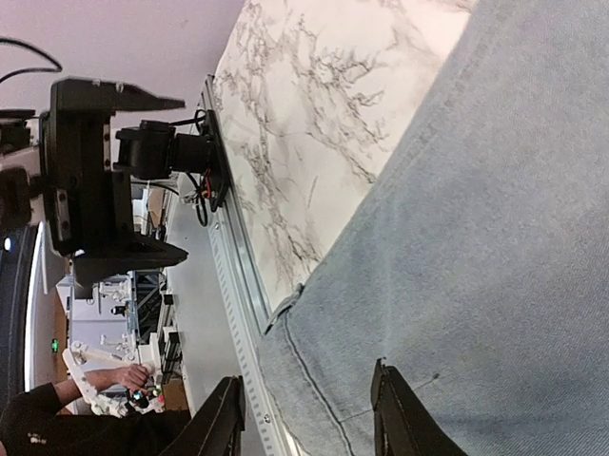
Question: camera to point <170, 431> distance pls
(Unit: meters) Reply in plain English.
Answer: About 0.907 m from the camera.

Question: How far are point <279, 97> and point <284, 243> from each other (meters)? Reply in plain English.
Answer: I get 0.155 m.

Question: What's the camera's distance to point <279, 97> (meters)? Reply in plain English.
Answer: That's 0.329 m.

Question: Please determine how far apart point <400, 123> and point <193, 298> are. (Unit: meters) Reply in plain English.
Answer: 0.533 m

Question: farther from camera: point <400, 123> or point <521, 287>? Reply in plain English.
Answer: Point <400, 123> is further away.

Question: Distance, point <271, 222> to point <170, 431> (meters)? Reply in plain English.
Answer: Just about 0.998 m.

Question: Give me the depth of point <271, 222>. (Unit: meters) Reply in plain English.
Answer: About 0.327 m from the camera.

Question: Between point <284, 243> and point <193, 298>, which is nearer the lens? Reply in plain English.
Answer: Going with point <284, 243>.

